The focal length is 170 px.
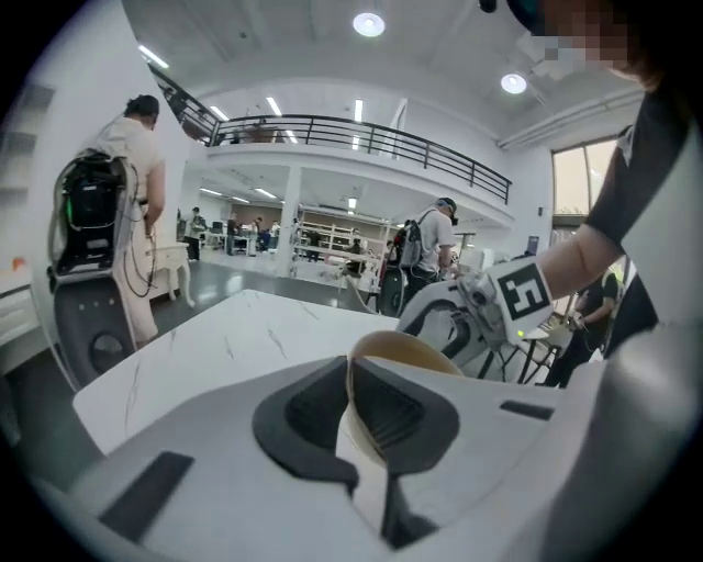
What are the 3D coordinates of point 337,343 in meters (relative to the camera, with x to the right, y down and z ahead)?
(-0.035, 0.192, 0.456)

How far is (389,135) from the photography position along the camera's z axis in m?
2.948

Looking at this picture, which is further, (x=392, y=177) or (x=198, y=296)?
(x=392, y=177)

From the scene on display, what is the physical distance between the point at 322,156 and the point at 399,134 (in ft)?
5.707

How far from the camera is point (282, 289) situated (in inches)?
117.40

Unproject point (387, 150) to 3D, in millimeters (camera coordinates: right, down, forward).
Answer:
(797, -2693, 2997)

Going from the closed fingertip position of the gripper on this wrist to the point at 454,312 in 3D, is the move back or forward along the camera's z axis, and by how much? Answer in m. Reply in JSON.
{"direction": "forward", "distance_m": 0.087}

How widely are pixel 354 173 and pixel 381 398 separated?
3563 millimetres

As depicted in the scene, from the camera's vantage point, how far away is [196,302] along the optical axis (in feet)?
5.652

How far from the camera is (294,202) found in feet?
10.163

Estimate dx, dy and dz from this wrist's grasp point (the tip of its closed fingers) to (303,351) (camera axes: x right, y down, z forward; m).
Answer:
(-0.124, 0.137, 0.278)

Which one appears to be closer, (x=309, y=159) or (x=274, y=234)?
(x=309, y=159)

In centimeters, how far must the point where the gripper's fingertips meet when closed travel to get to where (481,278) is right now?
17.4

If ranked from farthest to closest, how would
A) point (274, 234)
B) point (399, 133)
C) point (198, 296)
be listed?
point (274, 234) → point (399, 133) → point (198, 296)

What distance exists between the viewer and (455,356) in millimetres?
177

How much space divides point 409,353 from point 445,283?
4.40 inches

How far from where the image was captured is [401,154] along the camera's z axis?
3014 mm

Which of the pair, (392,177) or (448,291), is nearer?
(448,291)

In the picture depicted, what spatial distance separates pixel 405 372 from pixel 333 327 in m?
0.477

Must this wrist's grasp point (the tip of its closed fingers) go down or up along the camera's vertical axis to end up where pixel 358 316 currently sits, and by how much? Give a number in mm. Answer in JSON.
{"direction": "down", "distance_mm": 107}

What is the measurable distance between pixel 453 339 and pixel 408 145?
4.205m

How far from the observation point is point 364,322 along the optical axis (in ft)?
2.013

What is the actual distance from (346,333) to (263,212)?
5869 millimetres

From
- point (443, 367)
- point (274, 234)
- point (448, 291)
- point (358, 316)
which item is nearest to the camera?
point (443, 367)

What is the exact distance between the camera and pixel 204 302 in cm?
181.0

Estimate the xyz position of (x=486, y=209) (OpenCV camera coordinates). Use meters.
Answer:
(3.217, -1.600, 3.104)

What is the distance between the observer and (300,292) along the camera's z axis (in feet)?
9.823
